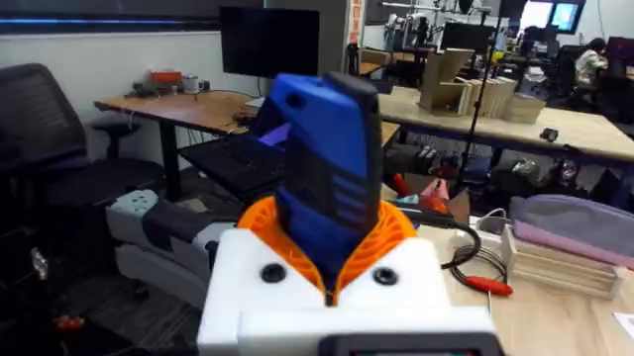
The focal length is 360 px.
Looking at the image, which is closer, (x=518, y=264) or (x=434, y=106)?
(x=518, y=264)

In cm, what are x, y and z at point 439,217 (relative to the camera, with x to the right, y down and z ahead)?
(9.8, 3.7, 30.1)

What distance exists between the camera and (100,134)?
6.124ft

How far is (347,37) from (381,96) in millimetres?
727

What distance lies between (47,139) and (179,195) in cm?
83.3

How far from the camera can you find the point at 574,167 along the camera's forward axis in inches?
94.82

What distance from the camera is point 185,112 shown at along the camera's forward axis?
5.391 feet

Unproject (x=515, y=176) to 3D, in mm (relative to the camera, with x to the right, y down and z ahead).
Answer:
(1362, 27, 2541)

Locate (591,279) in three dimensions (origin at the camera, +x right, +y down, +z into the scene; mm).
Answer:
(491, 195, 657)

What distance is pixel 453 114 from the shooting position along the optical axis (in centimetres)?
207.1

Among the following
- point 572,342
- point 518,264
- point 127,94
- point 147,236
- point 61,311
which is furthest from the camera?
point 127,94

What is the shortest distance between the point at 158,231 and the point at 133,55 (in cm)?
180.7

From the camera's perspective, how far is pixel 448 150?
9.421ft

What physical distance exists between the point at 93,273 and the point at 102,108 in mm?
798

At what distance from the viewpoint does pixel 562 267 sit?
66.3cm

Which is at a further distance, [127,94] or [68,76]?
[127,94]

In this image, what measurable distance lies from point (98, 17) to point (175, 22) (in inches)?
16.38

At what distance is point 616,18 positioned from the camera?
15.426 ft

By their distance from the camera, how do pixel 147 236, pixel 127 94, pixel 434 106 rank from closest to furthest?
pixel 147 236, pixel 127 94, pixel 434 106

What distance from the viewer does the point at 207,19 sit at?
220.7 centimetres

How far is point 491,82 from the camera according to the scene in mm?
2054

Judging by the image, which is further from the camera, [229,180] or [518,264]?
[229,180]

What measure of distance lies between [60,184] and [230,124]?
0.733m
